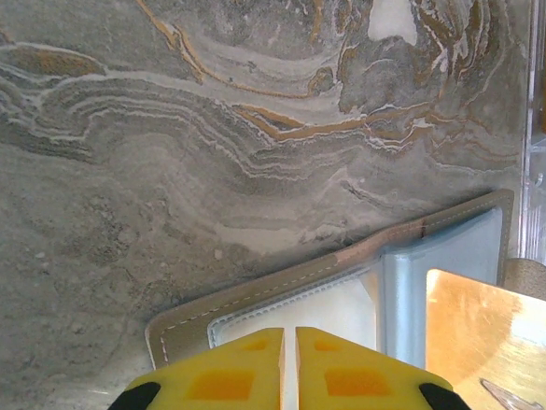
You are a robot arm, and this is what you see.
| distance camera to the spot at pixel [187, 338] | 10.0 cm |
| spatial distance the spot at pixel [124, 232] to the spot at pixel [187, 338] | 3.5 cm |
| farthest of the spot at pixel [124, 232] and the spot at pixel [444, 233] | The spot at pixel [444, 233] |
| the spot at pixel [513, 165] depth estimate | 16.5 cm |
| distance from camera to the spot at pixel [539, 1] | 14.6 cm |
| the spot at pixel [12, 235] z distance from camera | 7.7 cm |
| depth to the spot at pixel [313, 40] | 10.1 cm |
